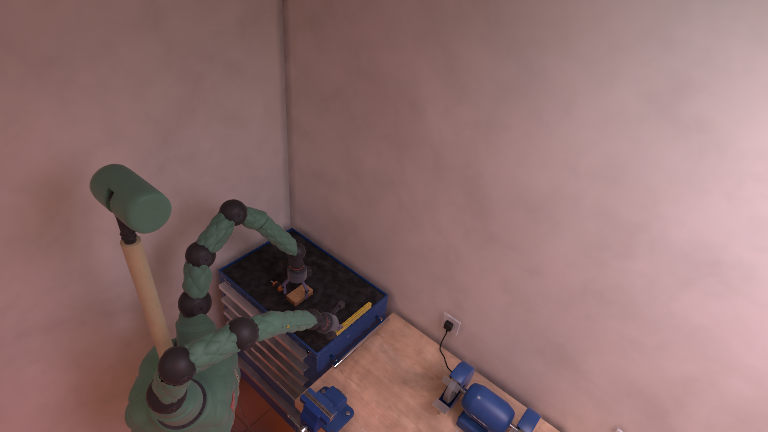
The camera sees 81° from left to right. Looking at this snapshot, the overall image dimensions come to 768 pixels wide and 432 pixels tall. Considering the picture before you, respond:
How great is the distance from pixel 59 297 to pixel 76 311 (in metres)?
0.104

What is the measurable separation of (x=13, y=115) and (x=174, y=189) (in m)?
0.589

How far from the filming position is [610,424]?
1609 mm

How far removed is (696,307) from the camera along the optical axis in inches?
48.66

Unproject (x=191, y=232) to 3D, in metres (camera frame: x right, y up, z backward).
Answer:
(-0.834, -0.072, -1.952)

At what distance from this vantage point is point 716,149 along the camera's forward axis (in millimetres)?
1051

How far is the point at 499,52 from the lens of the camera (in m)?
1.288

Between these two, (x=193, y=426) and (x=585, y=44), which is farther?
(x=193, y=426)

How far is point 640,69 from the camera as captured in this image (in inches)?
42.54

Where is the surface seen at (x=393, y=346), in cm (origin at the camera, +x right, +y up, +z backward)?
(4.2, -58.1, -200.6)

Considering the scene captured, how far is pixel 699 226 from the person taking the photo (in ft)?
3.754

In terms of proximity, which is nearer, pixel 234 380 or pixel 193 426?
pixel 193 426

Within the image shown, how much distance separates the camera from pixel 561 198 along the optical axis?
4.453ft

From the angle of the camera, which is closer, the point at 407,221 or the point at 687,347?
the point at 687,347

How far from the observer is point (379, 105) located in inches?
65.78

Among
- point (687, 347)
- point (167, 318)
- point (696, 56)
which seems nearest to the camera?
point (696, 56)

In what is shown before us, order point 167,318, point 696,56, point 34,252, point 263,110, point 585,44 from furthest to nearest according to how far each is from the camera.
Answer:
point 167,318, point 263,110, point 34,252, point 585,44, point 696,56

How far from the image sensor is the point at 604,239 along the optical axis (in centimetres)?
132.4

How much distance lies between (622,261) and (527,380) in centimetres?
71.2

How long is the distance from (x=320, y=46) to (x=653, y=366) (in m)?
1.595

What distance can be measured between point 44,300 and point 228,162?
0.822 meters

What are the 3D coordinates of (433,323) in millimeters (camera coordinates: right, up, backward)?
(222, -482, -2020)

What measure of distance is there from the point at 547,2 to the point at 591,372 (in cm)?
120.4
